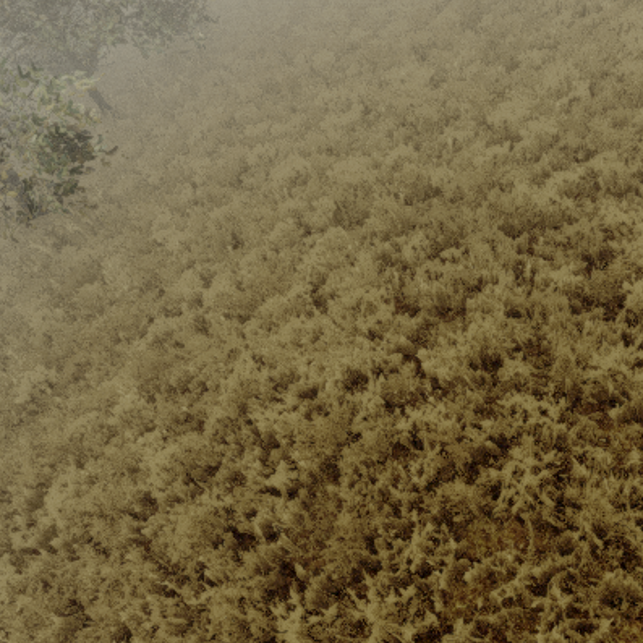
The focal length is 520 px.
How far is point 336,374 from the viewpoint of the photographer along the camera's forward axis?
6425 mm

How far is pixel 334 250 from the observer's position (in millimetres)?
8358

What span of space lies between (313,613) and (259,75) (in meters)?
14.1

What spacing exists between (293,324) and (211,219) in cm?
398

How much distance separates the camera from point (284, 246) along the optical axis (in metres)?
9.05

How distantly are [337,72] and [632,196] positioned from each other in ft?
32.6

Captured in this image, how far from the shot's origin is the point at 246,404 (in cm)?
688

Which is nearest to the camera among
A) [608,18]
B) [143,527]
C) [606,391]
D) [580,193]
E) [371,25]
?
[606,391]

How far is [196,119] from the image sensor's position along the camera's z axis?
1558 centimetres

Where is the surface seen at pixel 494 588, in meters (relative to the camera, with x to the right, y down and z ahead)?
(1.53, 2.36, 4.33)

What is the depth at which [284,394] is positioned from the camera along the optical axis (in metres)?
6.59

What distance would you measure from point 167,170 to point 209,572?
9.76m

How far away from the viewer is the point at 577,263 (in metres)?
5.96

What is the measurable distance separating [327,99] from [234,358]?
7.83 metres

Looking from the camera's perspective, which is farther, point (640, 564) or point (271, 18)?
point (271, 18)

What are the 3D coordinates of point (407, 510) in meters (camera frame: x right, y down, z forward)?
(0.88, 1.92, 5.09)

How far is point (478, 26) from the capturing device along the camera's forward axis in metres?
12.4

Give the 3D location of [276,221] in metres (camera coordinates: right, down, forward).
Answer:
(-0.76, -1.78, 9.49)

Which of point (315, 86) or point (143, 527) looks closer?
point (143, 527)

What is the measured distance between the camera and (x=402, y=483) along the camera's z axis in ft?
17.7

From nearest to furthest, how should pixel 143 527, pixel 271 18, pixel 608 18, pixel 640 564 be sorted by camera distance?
pixel 640 564 < pixel 143 527 < pixel 608 18 < pixel 271 18

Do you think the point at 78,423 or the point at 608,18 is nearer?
the point at 78,423

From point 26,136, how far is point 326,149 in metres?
5.45
